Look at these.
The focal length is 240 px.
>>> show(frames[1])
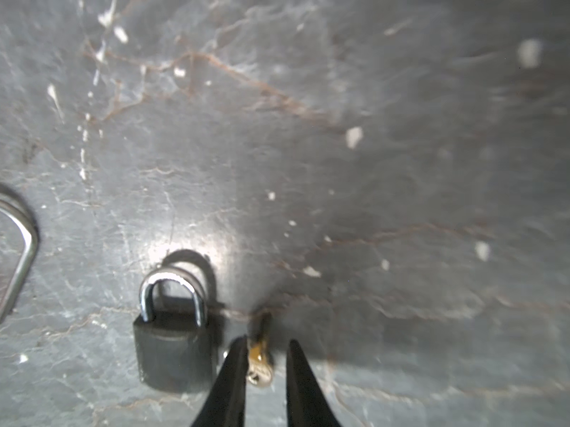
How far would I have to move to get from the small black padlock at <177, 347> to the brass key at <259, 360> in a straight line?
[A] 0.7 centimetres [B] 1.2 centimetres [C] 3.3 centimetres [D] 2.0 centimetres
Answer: [C] 3.3 centimetres
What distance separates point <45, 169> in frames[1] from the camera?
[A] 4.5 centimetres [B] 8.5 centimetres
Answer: [B] 8.5 centimetres
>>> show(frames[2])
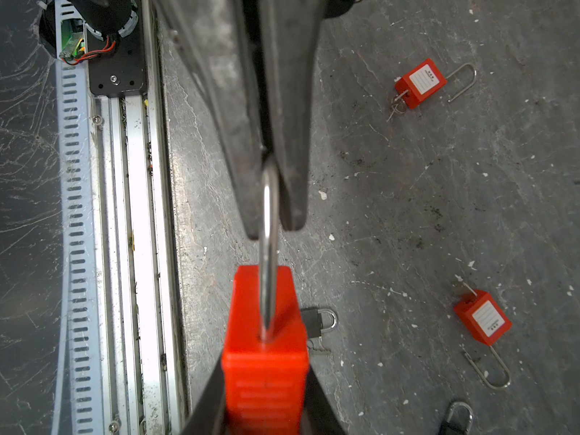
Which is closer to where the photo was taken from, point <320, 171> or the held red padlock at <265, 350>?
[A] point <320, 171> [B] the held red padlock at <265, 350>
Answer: [B] the held red padlock at <265, 350>
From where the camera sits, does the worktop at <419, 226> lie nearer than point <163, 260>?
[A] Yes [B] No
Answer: [B] No
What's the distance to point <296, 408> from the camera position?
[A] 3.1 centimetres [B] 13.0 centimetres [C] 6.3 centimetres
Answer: [C] 6.3 centimetres
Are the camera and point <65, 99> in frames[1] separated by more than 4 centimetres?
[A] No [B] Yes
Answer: [B] Yes
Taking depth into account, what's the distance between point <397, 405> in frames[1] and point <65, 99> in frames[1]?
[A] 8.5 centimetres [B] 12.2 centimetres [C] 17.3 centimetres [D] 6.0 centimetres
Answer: [C] 17.3 centimetres
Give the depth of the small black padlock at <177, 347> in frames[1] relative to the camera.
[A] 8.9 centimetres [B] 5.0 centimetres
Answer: [A] 8.9 centimetres
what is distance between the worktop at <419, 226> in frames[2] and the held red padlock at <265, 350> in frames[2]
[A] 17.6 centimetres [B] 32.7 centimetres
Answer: [B] 32.7 centimetres
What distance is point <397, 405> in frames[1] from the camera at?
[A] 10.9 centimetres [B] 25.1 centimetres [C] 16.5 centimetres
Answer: [A] 10.9 centimetres
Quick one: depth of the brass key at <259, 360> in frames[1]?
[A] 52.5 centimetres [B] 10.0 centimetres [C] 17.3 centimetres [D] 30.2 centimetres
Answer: [B] 10.0 centimetres
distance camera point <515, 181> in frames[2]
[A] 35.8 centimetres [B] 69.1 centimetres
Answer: [A] 35.8 centimetres
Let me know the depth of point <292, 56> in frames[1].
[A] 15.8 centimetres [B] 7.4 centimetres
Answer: [B] 7.4 centimetres
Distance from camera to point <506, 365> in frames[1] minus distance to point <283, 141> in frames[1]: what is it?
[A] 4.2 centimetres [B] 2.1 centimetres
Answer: [B] 2.1 centimetres
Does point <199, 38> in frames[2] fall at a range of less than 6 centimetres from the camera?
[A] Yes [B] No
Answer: [A] Yes
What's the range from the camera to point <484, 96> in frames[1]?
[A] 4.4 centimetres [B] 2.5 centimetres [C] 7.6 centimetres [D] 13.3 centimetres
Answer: [C] 7.6 centimetres
